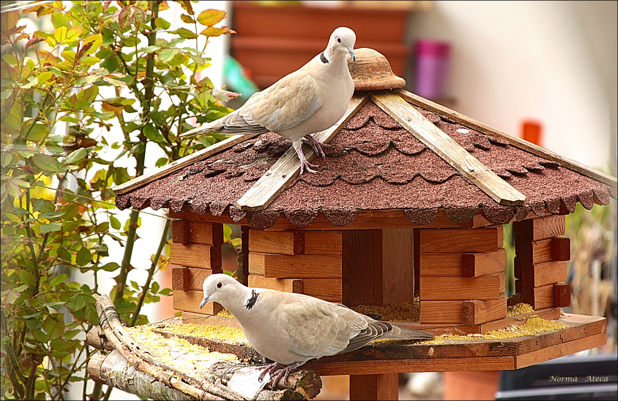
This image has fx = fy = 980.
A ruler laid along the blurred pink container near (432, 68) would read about 0.5 ft.
